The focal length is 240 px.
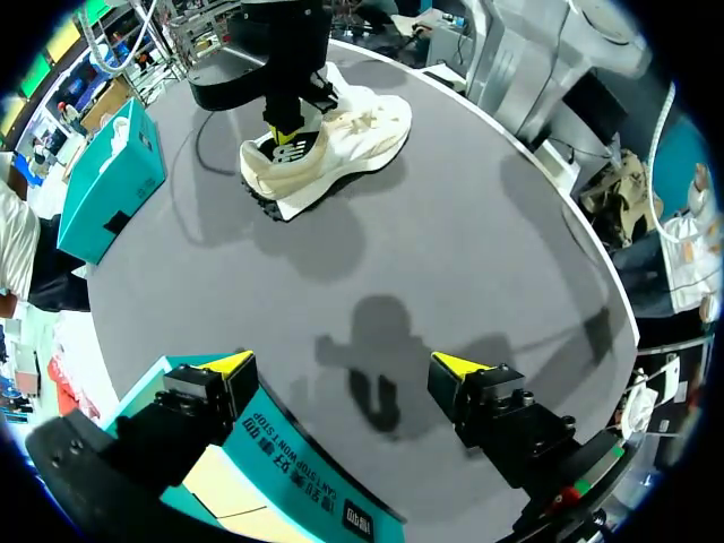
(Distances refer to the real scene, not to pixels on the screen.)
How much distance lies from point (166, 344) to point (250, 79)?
0.377 meters

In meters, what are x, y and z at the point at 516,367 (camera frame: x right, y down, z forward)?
(0.229, 0.136, 0.262)

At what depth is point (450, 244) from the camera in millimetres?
311

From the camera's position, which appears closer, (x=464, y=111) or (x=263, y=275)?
(x=263, y=275)

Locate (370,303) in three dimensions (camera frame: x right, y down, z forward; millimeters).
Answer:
(20, 41, 293)

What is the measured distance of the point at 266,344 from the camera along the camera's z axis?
11.14 inches

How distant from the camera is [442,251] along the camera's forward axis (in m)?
0.308

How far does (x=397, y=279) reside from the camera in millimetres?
300

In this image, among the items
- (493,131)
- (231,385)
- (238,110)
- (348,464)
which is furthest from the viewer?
(238,110)

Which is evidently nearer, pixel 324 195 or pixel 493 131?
pixel 324 195

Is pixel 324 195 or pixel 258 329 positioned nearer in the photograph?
pixel 258 329

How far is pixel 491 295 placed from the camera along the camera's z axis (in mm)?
290

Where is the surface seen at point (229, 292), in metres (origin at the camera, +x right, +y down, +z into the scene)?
(-0.175, 0.030, 0.302)

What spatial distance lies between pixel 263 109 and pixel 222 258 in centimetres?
34.2

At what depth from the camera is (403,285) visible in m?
0.298

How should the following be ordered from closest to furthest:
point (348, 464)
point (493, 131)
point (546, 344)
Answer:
point (348, 464), point (546, 344), point (493, 131)

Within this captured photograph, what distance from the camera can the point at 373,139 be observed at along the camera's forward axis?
29.8 cm

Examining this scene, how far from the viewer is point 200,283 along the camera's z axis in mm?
307

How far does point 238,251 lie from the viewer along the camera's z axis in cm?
31.7

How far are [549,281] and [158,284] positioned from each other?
2.124ft

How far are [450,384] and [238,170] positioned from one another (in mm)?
427

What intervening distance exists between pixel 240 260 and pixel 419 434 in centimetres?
33.9

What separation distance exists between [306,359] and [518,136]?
3.006 ft
